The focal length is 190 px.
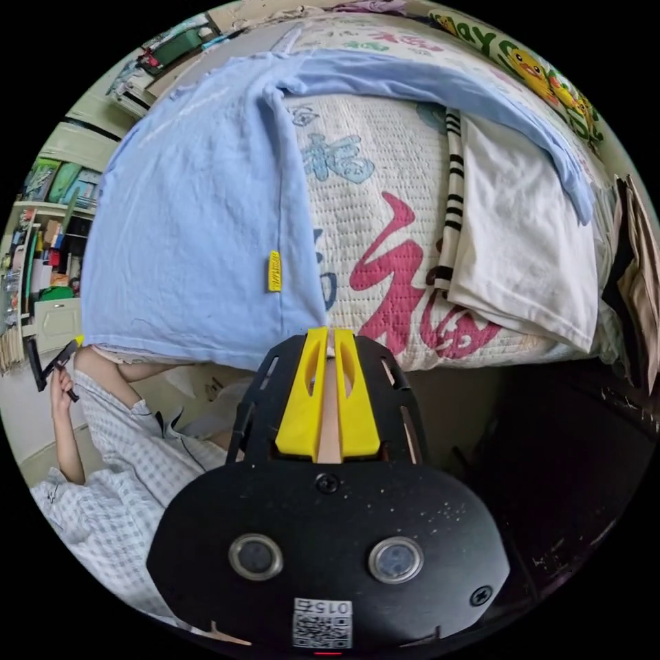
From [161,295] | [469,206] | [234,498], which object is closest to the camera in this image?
[234,498]

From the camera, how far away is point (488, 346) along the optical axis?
0.662ft

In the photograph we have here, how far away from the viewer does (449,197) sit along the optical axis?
0.157 metres

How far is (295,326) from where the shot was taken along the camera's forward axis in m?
0.201

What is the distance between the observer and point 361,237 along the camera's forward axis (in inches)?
7.14

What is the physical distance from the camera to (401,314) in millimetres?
196

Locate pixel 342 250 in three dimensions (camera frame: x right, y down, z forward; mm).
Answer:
(10, -86, 185)

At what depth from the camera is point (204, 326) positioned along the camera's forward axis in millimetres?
203

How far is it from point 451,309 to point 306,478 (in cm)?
21.2

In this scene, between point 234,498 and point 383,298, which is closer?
point 234,498

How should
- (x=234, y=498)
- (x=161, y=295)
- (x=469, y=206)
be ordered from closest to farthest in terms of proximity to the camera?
1. (x=234, y=498)
2. (x=469, y=206)
3. (x=161, y=295)

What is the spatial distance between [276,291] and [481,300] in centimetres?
21.6

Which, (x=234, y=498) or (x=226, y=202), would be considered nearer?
(x=234, y=498)

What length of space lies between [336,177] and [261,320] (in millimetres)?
179

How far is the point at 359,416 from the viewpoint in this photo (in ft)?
0.225

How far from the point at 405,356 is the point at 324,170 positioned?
23.7cm

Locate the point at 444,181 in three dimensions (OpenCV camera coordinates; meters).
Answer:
(0.132, -0.182, 0.162)

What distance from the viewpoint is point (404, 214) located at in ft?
0.580

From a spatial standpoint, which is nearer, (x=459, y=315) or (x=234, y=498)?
(x=234, y=498)

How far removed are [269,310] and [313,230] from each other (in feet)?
0.317

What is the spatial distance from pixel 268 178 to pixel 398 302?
203 millimetres

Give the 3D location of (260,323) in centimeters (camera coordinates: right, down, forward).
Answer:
(-7.9, -1.3, 20.2)

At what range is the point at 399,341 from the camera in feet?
0.694
